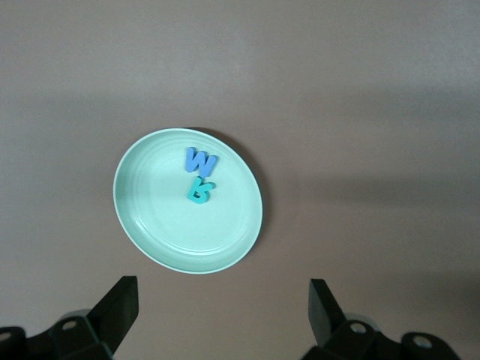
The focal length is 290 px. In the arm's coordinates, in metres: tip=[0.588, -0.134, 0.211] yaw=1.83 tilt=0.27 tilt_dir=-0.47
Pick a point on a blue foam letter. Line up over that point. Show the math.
Blue foam letter: at (199, 160)
Going straight down, the gripper lands at: (264, 184)
Offset right in the image ≈ -0.081 m
Offset up in the image ≈ 0.032 m
Image right, in the arm's axes = (cos(yaw), sin(yaw)) = (cos(1.83), sin(1.83)) = (-0.256, 0.967)
Image up, in the arm's axes = (-sin(yaw), cos(yaw)) = (-0.967, -0.256)
Move = offset right × image right + offset up × image up = -0.081 × (-0.256, 0.967) + 0.032 × (-0.967, -0.256) = (-0.010, -0.087) m
New position = tip + move = (0.588, -0.134) + (-0.010, -0.087) = (0.578, -0.221) m
Distance to move = √((-0.010)² + (-0.087)²) = 0.088 m
Lined up before the move (within 0.02 m)? 0.088 ≥ 0.02, so no
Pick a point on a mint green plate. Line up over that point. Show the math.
Mint green plate: at (192, 238)
Going straight down, the gripper lands at: (264, 184)
Offset right in the image ≈ -0.101 m
Offset up in the image ≈ -0.080 m
Image right, in the arm's axes = (cos(yaw), sin(yaw)) = (cos(1.83), sin(1.83)) = (-0.256, 0.967)
Image up, in the arm's axes = (-sin(yaw), cos(yaw)) = (-0.967, -0.256)
Move = offset right × image right + offset up × image up = -0.101 × (-0.256, 0.967) + (-0.080) × (-0.967, -0.256) = (0.103, -0.077) m
New position = tip + move = (0.588, -0.134) + (0.103, -0.077) = (0.691, -0.211) m
Distance to move = √(0.103² + (-0.077)²) = 0.129 m
Lined up before the move (within 0.02 m)? 0.129 ≥ 0.02, so no
